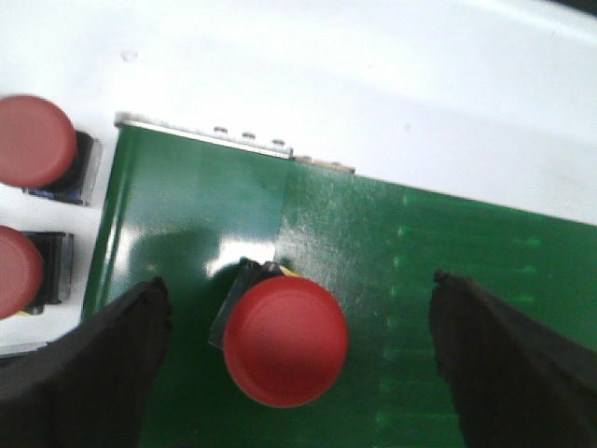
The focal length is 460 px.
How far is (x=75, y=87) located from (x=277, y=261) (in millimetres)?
158

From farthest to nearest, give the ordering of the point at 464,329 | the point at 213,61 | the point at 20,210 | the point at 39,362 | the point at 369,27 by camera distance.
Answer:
1. the point at 369,27
2. the point at 213,61
3. the point at 20,210
4. the point at 464,329
5. the point at 39,362

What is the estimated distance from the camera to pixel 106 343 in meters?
0.087

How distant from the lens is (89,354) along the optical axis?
0.264 feet

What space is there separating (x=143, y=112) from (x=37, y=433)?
0.753ft

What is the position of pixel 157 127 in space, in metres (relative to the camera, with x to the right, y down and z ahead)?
(-0.063, -0.034, 0.204)

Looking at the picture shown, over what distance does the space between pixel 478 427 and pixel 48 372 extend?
0.079 metres

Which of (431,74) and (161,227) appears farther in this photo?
(431,74)

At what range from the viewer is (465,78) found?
1.065ft

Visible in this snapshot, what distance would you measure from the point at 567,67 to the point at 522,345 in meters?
0.338

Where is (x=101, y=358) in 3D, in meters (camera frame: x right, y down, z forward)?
(-0.036, 0.028, 0.085)

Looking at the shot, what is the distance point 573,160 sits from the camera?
34.0cm

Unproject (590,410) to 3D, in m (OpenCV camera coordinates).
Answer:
(0.040, 0.028, 0.063)

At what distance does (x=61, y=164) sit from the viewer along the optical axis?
0.191 meters

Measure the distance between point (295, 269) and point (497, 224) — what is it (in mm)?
111

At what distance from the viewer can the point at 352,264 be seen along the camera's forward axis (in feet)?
0.727

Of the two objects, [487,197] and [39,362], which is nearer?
[39,362]

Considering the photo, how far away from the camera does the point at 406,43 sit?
1.037 feet

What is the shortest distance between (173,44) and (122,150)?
0.104 meters

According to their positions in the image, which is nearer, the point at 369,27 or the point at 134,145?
the point at 134,145

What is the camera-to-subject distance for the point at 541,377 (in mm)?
73

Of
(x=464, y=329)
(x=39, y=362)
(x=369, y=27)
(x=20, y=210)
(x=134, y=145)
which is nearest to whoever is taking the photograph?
(x=39, y=362)

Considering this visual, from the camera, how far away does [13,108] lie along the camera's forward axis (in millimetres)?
187
